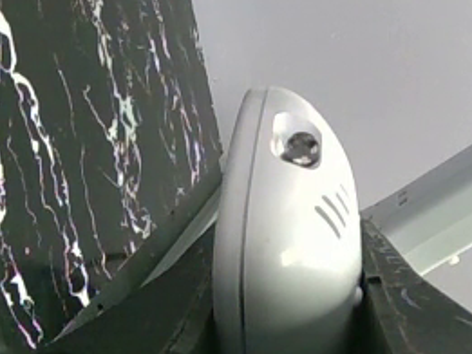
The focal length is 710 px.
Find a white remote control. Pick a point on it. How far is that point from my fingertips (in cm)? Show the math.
Where the fingertips would meet: at (293, 231), depth ≈ 14.9 cm
White remote control: at (283, 279), depth ≈ 9.1 cm
Ahead = object depth - fingertip depth = 9.1 - 14.9 = -5.8 cm
Right of the fingertips ≈ -0.1 cm
Down from the fingertips ≈ -0.1 cm
Total distance = √(ahead² + right² + down²) = √((-5.8)² + (-0.1)² + (-0.1)²) = 5.8 cm
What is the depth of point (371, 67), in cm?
81.5
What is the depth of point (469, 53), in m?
0.800
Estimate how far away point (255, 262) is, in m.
0.090
